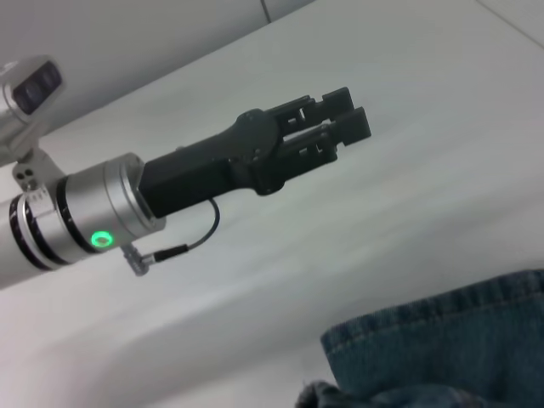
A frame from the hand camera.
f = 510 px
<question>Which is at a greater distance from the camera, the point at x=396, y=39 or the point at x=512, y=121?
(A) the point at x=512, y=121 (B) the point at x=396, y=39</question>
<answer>(B) the point at x=396, y=39</answer>
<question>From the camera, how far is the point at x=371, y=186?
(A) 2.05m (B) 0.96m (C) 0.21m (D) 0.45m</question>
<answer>(D) 0.45m</answer>
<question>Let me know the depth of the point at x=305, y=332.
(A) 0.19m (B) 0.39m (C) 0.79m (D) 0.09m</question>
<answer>(B) 0.39m</answer>
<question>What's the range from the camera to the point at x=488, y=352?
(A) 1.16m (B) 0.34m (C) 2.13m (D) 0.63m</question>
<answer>(B) 0.34m</answer>
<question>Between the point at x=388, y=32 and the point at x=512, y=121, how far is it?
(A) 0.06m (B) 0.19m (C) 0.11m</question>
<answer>(B) 0.19m</answer>
